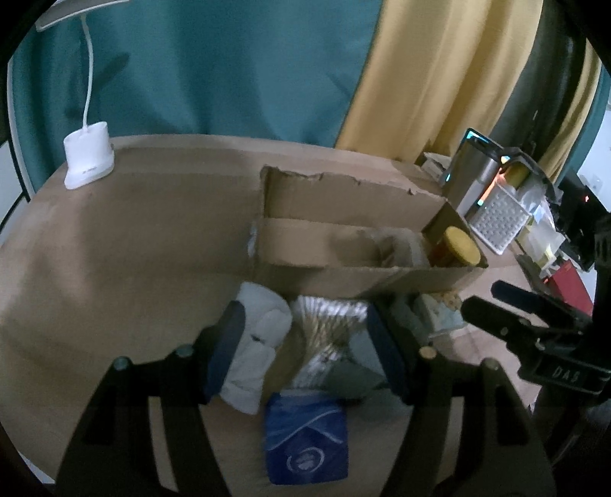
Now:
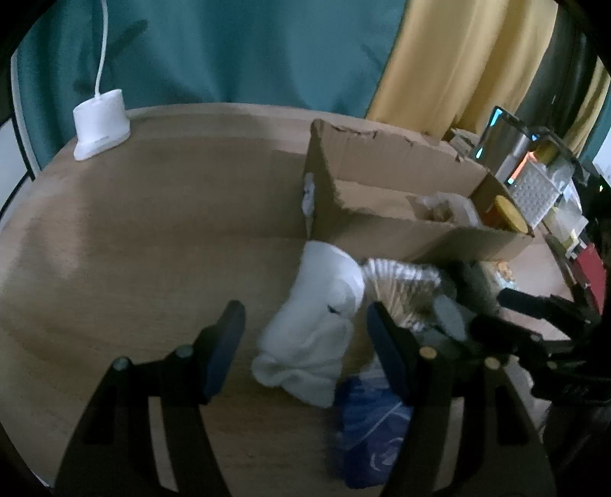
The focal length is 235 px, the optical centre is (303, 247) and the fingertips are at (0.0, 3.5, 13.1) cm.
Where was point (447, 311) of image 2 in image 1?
[362, 346]
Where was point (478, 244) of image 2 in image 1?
[417, 279]
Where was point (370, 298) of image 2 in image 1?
[298, 329]
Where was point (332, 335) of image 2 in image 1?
[255, 359]
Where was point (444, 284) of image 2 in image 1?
[370, 319]
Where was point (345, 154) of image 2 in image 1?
[293, 196]
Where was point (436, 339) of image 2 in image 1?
[349, 369]
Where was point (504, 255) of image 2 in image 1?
[453, 286]
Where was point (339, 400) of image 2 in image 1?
[263, 410]
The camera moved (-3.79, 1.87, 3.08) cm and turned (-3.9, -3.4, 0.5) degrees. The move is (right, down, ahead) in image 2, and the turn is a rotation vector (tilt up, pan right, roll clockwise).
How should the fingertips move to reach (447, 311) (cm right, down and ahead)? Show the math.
In image 1: (362, 346)
Lens distortion: too large to triangulate
Depth: about 12.3 cm
Right of the camera: about 9.0 cm
Down from the camera: about 4.0 cm
From the fingertips = (right, down, depth) - fingertips = (9.0, 4.0, 12.3) - (0.0, 3.5, 13.1) = (9.0, 0.5, -0.8) cm
Between the fingers? no
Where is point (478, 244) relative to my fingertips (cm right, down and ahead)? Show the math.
In image 1: (417, 279)
Lens distortion: too large to triangulate
Depth: about 16.1 cm
Right of the camera: about 15.0 cm
Down from the camera: about -0.3 cm
From the fingertips = (right, down, depth) - fingertips = (15.0, -0.3, 16.1) - (0.0, 3.5, 13.1) = (15.0, -3.8, 3.0) cm
Between the fingers? no
